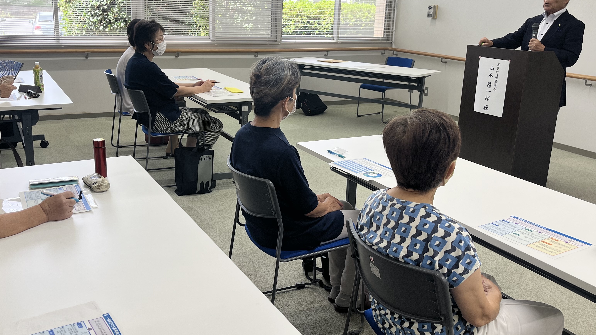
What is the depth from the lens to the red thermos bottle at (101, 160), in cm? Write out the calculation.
Opposite edges: (100, 138), (102, 176)
Actual span across the view ≈ 16.2 cm
Span in the image = √((102 − 100)² + (176 − 138)²) = 38 px
Focal length ≈ 540 px
Depth = focal length × actual span / span in the image = 540 × 16.2 / 38 = 230.2 cm
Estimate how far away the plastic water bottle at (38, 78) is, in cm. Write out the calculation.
Opposite edges: (38, 61), (41, 91)
Actual span across the view ≈ 22.7 cm
Span in the image = √((41 − 38)² + (91 − 61)²) = 30 px
Depth = focal length × actual span / span in the image = 540 × 22.7 / 30 = 408.6 cm
